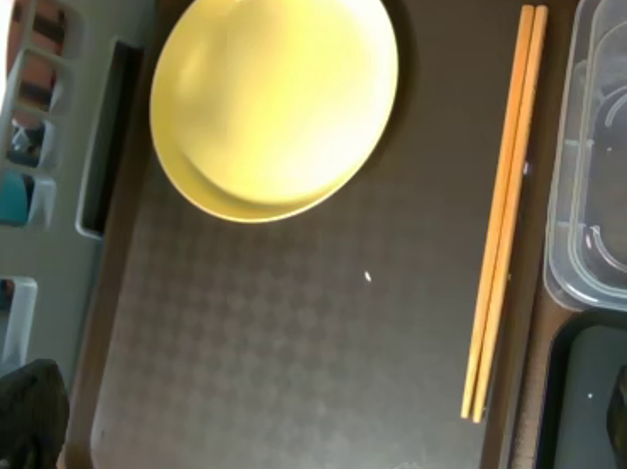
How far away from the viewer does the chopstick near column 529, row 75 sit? 31.4 cm
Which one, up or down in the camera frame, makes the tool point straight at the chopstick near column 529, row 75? up
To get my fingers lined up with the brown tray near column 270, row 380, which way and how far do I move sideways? left 4.0 cm
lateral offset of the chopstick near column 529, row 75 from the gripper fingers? right 11.2 cm
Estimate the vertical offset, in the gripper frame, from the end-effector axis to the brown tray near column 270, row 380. down 17.3 cm
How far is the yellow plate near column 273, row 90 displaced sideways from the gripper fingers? left 4.2 cm
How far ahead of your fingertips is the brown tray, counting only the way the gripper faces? 20.1 cm
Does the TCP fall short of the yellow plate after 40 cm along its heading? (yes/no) no
